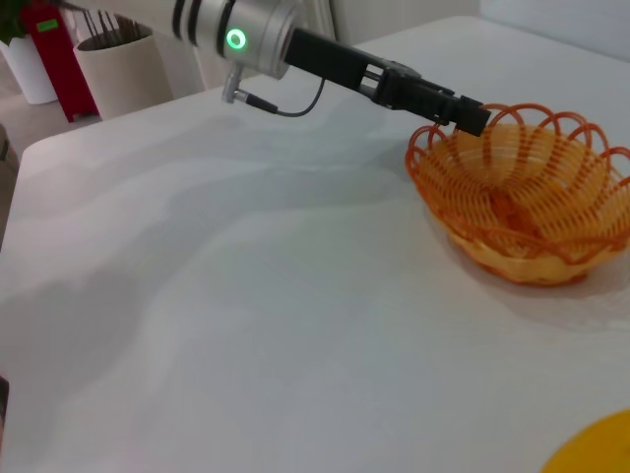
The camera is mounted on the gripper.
depth to the point at (544, 218)	38.6cm
distant one of the point at (156, 346), the point at (76, 173)	The point at (76, 173)
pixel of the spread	Not visible
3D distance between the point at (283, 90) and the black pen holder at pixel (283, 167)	Not in the image
far object the point at (495, 453) vs the beige bin at pixel (113, 64)	The beige bin at pixel (113, 64)
depth reading for the basket at pixel (522, 197)	41.1cm
